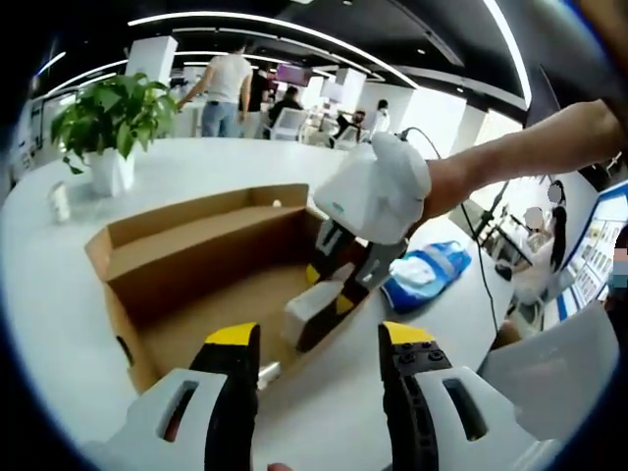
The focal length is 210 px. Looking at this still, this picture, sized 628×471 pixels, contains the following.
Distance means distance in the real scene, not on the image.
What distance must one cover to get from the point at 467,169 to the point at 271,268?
11.28 inches

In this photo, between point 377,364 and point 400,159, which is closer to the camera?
point 400,159

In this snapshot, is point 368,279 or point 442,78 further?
point 442,78

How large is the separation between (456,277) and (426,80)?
19.966 ft

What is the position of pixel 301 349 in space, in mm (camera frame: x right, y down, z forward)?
(-22, 133, 214)

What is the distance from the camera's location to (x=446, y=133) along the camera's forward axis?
405.8 centimetres

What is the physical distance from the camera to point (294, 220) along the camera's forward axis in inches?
11.86

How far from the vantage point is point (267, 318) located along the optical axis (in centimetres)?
23.9

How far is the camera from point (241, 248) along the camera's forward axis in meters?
0.25

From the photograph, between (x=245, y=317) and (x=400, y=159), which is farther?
(x=245, y=317)

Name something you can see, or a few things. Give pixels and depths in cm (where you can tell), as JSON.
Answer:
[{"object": "soft pack", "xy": [429, 275], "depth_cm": 34.1}, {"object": "shoe box", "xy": [186, 270], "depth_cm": 19.1}, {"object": "potted plant", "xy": [108, 128]}, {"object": "tabletop", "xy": [59, 294]}]

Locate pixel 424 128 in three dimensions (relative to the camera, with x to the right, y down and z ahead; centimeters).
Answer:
(271.1, -280.4, 446.1)

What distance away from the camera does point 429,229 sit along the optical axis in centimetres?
61.5

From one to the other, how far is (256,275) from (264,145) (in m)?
0.77

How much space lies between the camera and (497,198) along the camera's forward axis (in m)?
0.75

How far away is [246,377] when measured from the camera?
0.208 ft

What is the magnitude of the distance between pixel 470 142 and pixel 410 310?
533.3cm

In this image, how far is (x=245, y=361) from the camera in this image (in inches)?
2.80
